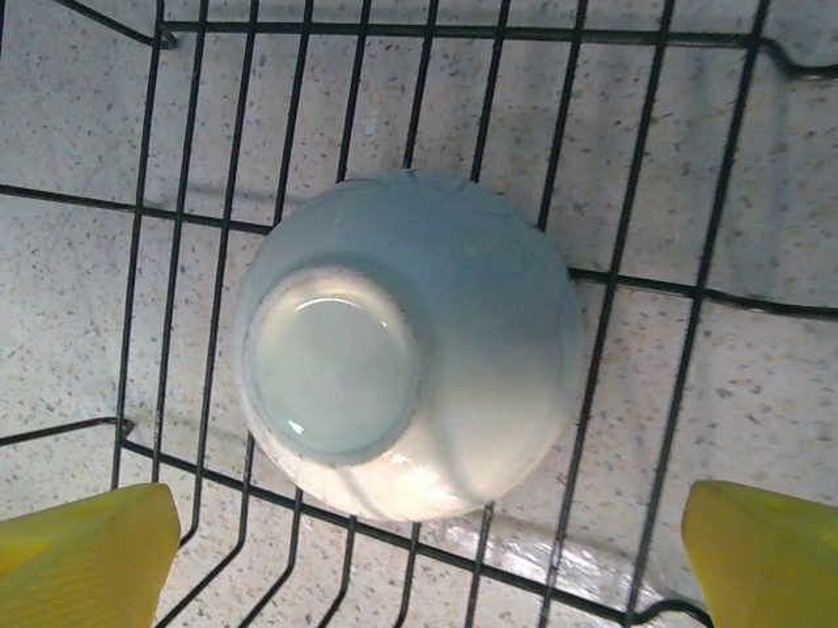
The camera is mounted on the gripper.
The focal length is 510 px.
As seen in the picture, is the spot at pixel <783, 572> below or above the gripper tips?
below

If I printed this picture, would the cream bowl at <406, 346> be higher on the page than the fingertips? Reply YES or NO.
YES

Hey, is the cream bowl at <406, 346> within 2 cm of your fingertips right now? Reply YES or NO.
NO

